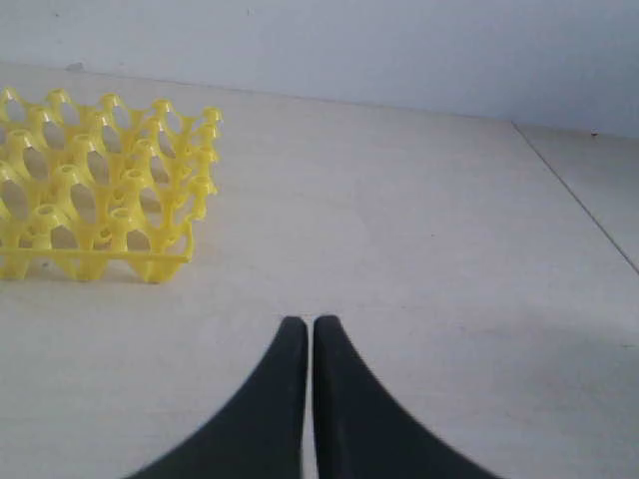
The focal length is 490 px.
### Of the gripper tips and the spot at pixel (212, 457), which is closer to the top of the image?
The gripper tips.

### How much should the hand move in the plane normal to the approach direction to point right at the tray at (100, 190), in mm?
left by 174 / down by 47

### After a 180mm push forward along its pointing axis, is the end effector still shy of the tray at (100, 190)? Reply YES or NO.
YES.

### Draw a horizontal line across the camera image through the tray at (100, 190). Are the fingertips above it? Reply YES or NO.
NO.

